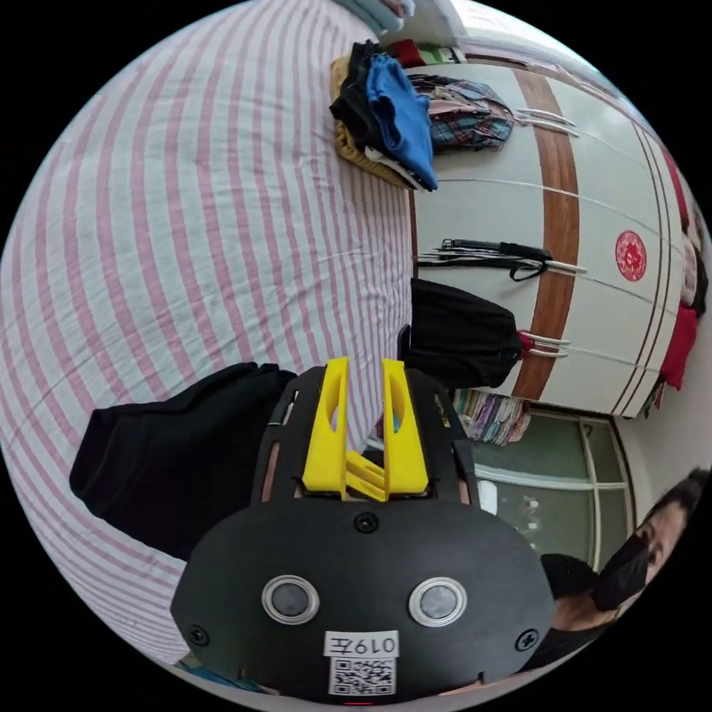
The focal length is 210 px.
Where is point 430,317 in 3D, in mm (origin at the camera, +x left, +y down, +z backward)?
(-457, -264, -1259)

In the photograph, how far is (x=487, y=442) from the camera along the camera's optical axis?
1893mm

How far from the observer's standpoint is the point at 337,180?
0.31 m

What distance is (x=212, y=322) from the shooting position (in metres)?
0.20

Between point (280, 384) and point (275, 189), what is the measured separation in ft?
0.89

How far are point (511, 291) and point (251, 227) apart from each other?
1425mm

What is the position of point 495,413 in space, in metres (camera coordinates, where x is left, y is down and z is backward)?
(-1.276, 0.500, -1.669)

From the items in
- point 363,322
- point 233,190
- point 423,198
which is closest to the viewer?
point 233,190

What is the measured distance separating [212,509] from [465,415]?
2060 mm

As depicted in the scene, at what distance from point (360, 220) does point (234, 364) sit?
0.38 m

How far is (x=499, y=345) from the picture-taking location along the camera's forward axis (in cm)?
116.3

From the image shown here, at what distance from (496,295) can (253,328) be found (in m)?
1.40

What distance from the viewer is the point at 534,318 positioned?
1.08 meters

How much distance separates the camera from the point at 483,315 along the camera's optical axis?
44.18 inches

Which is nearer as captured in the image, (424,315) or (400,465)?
(400,465)

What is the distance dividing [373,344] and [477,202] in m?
1.17

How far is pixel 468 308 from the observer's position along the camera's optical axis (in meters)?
1.14

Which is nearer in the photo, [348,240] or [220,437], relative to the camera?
[220,437]

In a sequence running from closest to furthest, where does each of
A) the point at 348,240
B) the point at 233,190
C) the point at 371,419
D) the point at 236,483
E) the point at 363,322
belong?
1. the point at 233,190
2. the point at 236,483
3. the point at 348,240
4. the point at 363,322
5. the point at 371,419

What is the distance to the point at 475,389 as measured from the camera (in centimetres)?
166.6

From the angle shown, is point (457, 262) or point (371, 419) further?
point (457, 262)

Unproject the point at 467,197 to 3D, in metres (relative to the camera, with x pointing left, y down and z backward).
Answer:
(-0.654, -0.966, -0.922)

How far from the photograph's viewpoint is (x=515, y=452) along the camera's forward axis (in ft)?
5.65
